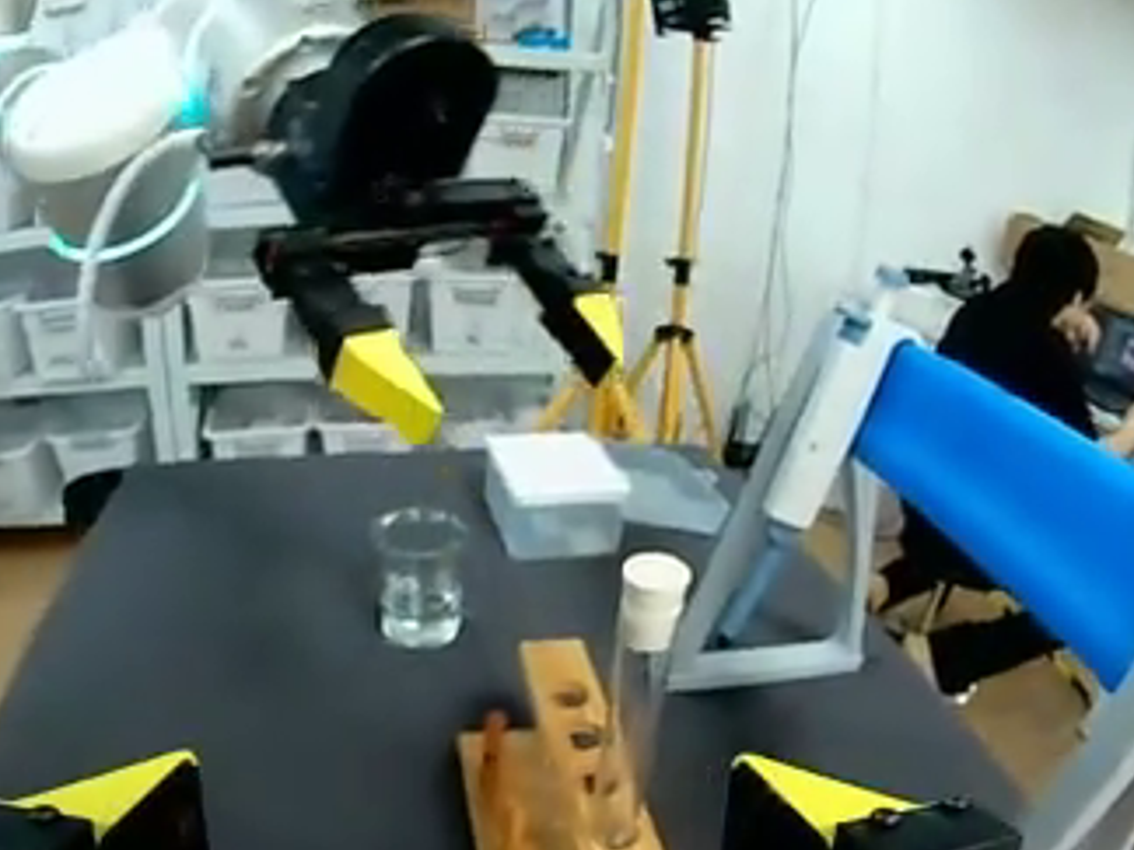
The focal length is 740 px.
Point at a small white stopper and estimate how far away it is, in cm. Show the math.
Location: (652, 578)
Edge pixels: (650, 653), (659, 555)
Apparent size = √((659 − 650)² + (653 − 555)²) = 98 px
Physical size ≈ 3.2 cm
Distance = focal length × physical size ÷ apparent size = 740 × 3.2 ÷ 98 = 24.2 cm
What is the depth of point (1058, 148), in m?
2.348
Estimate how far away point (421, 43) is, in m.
0.236
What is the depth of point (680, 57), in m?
2.067
